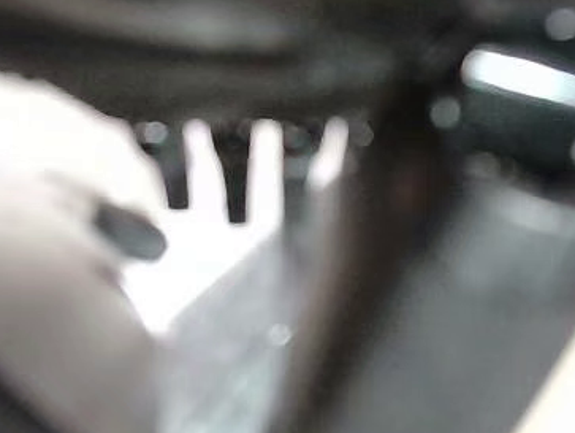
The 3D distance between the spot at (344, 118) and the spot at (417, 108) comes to 1 cm.
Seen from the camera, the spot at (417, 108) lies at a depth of 5 cm.
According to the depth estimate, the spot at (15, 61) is 6 cm from the camera.
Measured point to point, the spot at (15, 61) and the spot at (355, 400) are 6 cm apart.
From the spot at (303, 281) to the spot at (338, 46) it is 3 cm.
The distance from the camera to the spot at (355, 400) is 6 cm.
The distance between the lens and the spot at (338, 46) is 5 cm.
